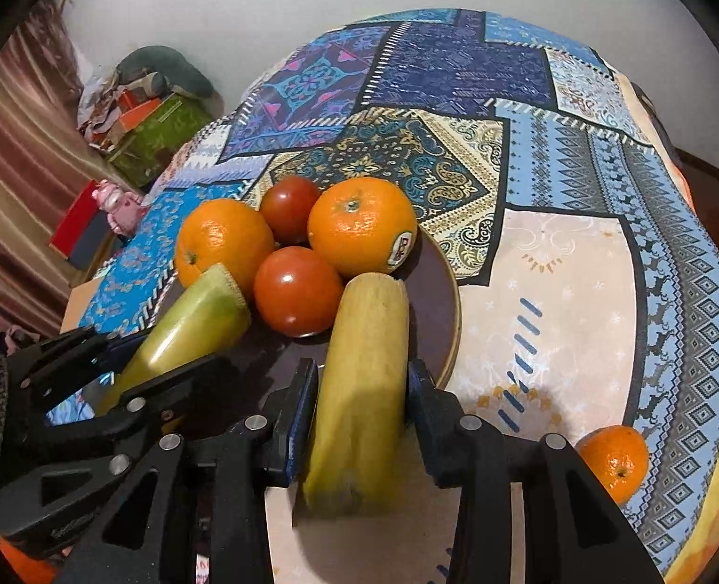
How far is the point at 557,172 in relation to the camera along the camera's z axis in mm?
182

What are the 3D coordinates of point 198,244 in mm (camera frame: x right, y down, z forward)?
(-89, -27, 143)

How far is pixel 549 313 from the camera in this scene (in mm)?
128

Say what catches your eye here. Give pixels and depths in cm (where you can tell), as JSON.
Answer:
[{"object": "dark round plate", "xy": [439, 292], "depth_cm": 15.1}, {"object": "small loose orange", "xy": [613, 461]}]

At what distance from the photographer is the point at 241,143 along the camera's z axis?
1.089 ft

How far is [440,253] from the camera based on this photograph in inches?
6.43

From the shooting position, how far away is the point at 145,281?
23.2 centimetres

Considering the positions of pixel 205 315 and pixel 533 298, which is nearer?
pixel 205 315

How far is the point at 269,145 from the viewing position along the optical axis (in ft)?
0.99

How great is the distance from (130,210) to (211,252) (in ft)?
2.88

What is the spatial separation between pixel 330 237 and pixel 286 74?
14.39 inches

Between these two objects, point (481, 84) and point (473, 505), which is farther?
point (481, 84)

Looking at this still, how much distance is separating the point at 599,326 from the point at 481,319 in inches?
2.64

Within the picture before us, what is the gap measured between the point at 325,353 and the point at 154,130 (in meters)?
1.46

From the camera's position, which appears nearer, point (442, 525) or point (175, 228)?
point (442, 525)

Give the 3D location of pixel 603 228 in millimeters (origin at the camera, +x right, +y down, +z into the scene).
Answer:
(157, -42, 135)

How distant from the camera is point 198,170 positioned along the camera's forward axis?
349 mm

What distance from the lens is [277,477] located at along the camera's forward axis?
0.06 m
